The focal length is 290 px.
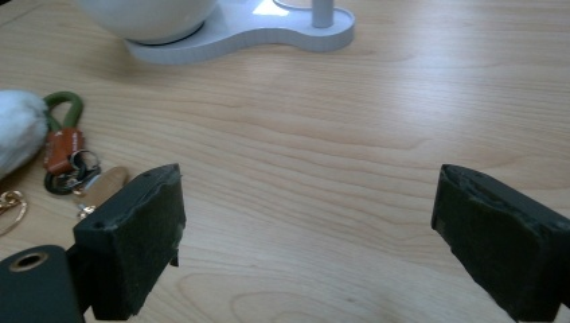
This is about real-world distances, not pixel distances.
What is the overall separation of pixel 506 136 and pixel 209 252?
0.19 m

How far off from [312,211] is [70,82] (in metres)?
0.27

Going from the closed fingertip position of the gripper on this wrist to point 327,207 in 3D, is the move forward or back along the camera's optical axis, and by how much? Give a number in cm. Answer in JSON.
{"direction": "forward", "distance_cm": 4.9}

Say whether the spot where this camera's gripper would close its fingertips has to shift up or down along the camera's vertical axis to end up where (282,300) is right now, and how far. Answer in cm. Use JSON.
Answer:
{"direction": "down", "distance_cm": 5.7}

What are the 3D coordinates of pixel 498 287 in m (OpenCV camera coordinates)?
(0.051, 0.030, 0.069)

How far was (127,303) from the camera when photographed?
63mm

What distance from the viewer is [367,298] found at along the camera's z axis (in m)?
0.13

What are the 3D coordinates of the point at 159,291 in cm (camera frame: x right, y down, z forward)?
(-6.1, 6.3, 14.1)

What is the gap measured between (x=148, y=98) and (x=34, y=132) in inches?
3.21

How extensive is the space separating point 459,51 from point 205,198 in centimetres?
23.5

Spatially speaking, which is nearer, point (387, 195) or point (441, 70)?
point (387, 195)

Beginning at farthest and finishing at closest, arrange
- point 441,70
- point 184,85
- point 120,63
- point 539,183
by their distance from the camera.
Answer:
1. point 120,63
2. point 184,85
3. point 441,70
4. point 539,183

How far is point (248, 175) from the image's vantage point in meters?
0.18

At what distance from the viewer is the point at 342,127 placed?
20.1 cm

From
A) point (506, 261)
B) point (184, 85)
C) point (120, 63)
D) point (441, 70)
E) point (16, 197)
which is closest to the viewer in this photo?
point (506, 261)

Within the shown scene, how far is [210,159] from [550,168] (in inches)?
7.94

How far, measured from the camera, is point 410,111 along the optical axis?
0.20m

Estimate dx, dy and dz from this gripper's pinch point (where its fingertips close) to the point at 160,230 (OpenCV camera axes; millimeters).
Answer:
(-41, 12, -36)

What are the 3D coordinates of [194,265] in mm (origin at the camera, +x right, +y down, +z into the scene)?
(-46, 53, 148)

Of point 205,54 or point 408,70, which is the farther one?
point 205,54

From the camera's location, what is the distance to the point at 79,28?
35.5 cm

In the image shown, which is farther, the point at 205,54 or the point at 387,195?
the point at 205,54

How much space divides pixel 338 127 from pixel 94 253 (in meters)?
0.17

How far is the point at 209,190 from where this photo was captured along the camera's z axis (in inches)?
7.00

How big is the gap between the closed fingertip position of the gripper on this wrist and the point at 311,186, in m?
0.06

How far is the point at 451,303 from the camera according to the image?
12.6 cm

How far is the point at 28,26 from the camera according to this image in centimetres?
37.6
